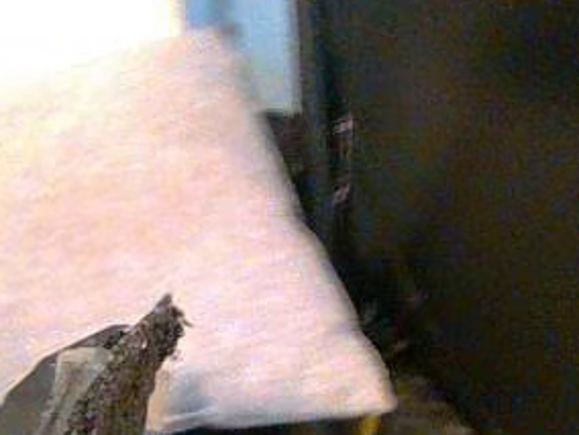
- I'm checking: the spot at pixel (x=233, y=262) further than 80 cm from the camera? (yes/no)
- no
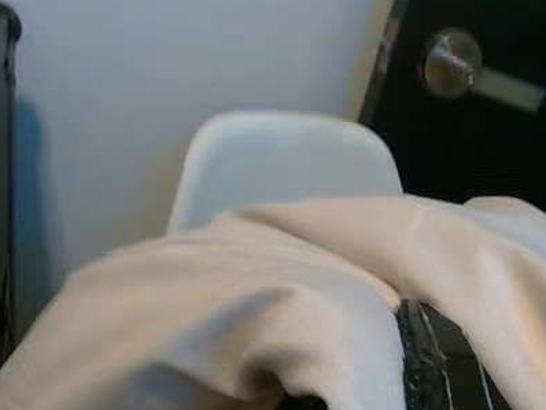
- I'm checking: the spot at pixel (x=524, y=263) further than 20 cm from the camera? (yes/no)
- no
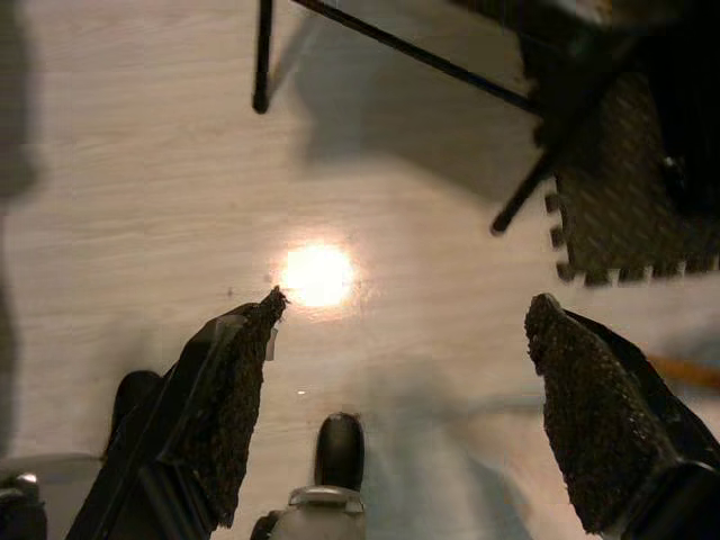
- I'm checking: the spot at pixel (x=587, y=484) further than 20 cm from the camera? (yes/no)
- no
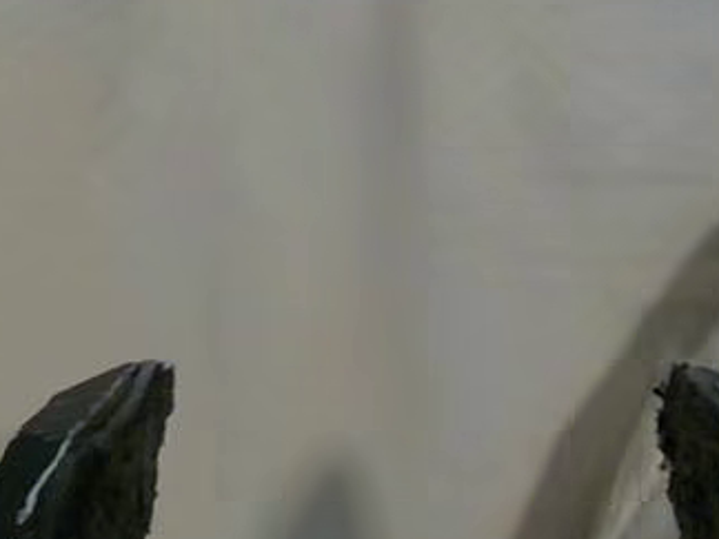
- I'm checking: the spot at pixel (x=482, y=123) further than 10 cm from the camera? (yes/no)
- yes
